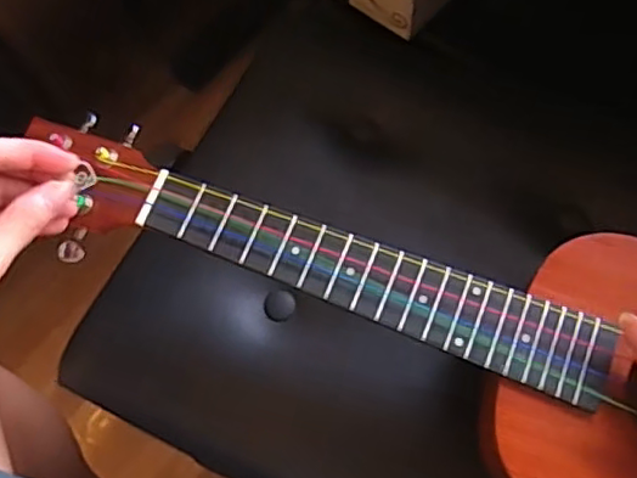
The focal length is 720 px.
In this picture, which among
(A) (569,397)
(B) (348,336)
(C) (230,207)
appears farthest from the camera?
(B) (348,336)

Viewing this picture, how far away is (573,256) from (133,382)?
282 mm

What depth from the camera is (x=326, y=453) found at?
450 millimetres

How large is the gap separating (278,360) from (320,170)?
14.3cm

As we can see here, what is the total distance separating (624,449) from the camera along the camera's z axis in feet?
1.176

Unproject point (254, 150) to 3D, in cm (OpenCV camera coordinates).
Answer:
(-4.8, -6.6, 53.7)

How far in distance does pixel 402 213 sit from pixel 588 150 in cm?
64.5

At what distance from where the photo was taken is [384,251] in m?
0.393

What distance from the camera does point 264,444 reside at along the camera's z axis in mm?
454

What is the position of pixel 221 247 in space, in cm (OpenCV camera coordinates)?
(-5.3, 0.5, 40.0)

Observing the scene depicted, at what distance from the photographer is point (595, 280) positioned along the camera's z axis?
387 mm

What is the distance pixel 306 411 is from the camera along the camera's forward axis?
45.7 cm

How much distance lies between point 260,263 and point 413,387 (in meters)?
0.131

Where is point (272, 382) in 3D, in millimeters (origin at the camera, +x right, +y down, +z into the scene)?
(-29, 91, 462)

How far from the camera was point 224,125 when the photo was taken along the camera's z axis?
54.8cm

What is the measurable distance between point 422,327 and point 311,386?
0.109 metres

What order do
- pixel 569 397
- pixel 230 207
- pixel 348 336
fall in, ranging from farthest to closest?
pixel 348 336, pixel 230 207, pixel 569 397

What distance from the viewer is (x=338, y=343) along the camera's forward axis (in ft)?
1.523

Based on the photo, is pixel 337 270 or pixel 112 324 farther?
pixel 112 324

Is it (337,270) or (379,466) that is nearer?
(337,270)

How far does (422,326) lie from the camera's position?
38.0 centimetres

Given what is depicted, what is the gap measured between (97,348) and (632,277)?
331mm

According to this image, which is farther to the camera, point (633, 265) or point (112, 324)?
point (112, 324)
